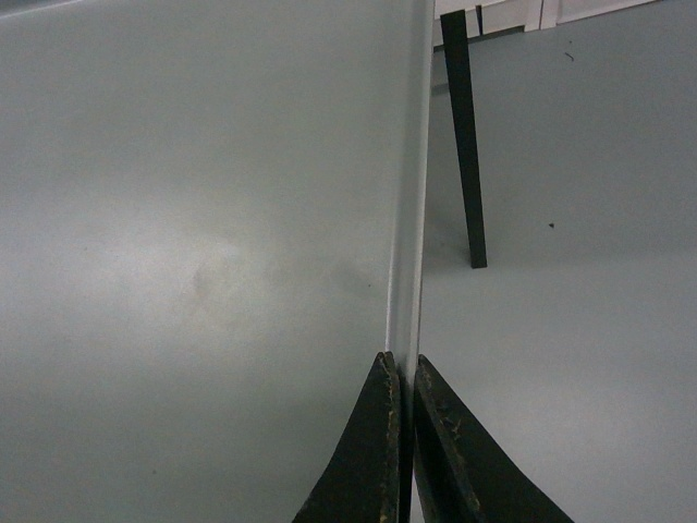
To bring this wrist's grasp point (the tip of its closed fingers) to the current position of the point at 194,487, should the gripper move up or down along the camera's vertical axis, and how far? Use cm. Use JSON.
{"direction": "down", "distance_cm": 3.2}

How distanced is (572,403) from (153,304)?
918 mm

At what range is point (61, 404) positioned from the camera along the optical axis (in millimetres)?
126

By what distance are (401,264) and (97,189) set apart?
4.15 inches

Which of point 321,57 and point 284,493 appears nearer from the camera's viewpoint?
point 284,493

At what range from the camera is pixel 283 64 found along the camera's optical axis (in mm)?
142

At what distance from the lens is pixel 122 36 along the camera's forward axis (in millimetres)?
163

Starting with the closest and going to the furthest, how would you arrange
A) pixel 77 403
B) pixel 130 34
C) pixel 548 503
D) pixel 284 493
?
1. pixel 548 503
2. pixel 284 493
3. pixel 77 403
4. pixel 130 34

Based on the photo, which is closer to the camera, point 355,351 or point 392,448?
point 392,448

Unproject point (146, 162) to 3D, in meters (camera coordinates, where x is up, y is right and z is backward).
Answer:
(0.034, -0.069, -0.142)

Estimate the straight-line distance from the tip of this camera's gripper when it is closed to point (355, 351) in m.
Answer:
0.011

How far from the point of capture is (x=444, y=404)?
8.0cm

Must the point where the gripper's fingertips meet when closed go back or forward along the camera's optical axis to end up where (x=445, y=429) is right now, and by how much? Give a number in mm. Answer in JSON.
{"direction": "back", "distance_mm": 28}

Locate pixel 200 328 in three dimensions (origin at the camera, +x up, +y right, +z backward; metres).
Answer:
(-0.017, -0.044, -0.122)

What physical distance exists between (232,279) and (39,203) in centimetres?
8.2

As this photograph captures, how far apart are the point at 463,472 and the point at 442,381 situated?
0.023 meters

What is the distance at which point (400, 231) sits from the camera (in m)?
0.114

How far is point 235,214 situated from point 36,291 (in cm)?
7.1

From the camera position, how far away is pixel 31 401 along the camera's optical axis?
129mm

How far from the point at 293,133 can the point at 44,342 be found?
0.099 m

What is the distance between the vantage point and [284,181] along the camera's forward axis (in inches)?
5.04

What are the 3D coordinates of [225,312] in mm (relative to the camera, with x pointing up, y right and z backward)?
(-12, -36, -121)

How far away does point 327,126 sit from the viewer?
0.131 m

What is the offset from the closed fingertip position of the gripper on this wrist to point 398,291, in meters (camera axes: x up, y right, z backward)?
(0.017, 0.001, -0.007)

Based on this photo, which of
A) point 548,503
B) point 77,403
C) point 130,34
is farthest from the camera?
point 130,34

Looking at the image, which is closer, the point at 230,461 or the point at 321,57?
the point at 230,461

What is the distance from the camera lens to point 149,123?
0.482 ft
